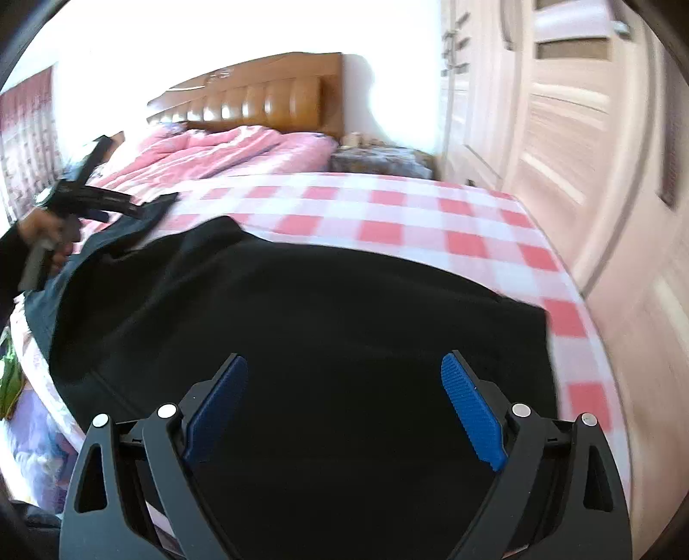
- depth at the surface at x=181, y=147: 1.21 m
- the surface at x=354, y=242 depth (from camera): 0.32 m
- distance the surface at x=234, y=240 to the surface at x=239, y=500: 0.27 m
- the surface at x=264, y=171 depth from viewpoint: 0.91 m
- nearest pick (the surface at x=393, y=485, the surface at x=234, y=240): the surface at x=393, y=485
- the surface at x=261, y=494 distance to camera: 0.12 m
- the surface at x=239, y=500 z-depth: 0.12 m
